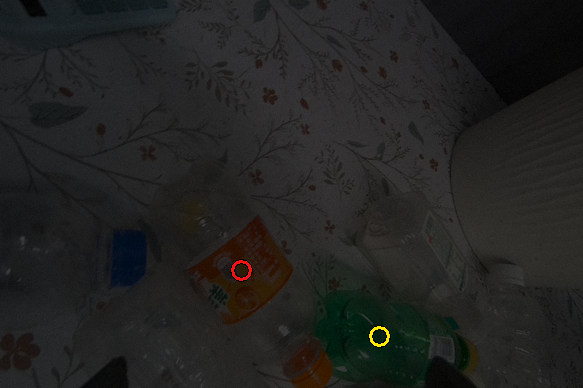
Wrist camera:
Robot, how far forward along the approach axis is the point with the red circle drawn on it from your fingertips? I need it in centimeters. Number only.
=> 7.8
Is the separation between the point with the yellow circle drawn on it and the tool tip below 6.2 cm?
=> No
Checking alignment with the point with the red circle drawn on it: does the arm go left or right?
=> left
